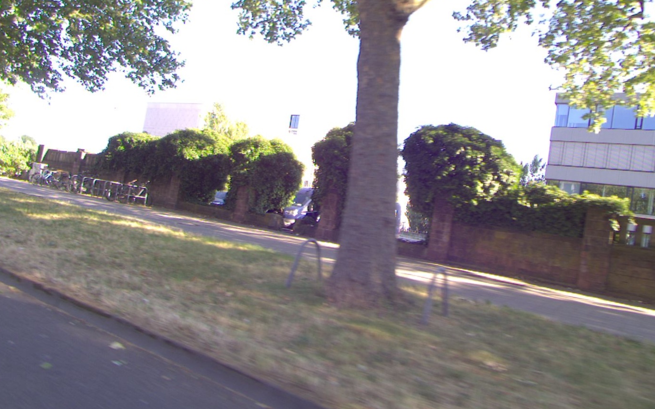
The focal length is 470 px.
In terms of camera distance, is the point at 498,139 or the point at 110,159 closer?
the point at 498,139

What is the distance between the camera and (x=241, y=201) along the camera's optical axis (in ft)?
68.5

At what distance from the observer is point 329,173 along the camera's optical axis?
59.2 feet

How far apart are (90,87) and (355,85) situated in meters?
16.8

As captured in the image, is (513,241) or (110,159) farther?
(110,159)

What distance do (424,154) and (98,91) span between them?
1348cm

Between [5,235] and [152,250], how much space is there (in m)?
2.28

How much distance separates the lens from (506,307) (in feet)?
26.9

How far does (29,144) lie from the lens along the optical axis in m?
33.1

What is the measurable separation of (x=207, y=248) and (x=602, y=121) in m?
12.0

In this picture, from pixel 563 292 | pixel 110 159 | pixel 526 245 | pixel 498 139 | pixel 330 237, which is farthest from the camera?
pixel 110 159

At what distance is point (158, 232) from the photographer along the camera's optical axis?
12157 mm

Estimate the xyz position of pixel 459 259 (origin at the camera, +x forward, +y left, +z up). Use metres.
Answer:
(14.92, -4.31, -1.74)

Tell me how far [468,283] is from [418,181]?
18.3 feet

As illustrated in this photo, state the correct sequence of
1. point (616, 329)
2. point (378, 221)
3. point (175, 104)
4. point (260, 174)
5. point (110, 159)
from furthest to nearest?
point (175, 104), point (110, 159), point (260, 174), point (616, 329), point (378, 221)

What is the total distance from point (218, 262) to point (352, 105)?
386cm

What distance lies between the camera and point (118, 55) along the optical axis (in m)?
17.3

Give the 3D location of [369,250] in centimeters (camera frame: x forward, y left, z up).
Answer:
(642, -60, -61)

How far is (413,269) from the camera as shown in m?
12.4

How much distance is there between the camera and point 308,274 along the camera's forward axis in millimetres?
8743

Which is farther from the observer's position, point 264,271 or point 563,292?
point 563,292

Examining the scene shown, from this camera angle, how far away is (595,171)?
4249cm

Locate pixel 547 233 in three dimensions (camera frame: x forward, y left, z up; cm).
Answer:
(1347, -660, -83)
